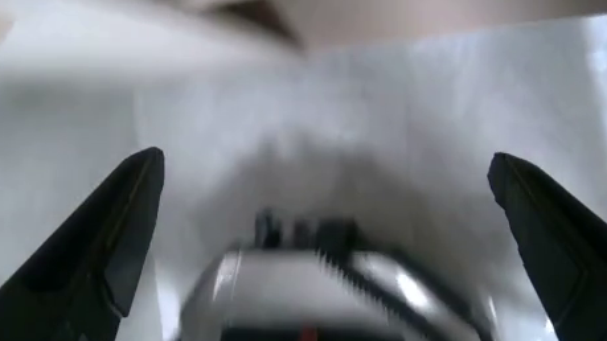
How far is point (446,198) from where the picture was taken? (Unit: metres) I'd estimate 0.775 metres.
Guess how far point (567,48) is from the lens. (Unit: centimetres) Somewhere near 67.8 centimetres.
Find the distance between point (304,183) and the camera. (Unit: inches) I'd estimate 33.5 inches.
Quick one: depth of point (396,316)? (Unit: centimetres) Maybe 55.2 centimetres.
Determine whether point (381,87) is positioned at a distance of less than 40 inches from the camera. yes
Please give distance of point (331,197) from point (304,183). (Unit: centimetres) I'd say 5.9 centimetres.
